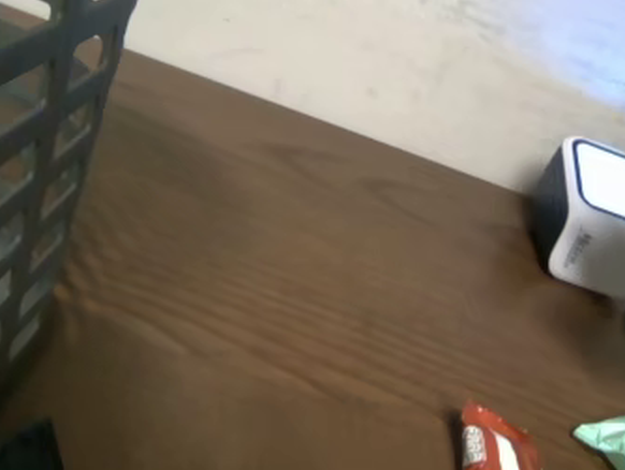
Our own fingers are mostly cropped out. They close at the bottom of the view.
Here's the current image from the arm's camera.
Does reaching the pale green packet mean moving the hand left or right? right
Estimate how much forward motion is left before the fingertips come level with the pale green packet. A rough figure will do. around 20 cm
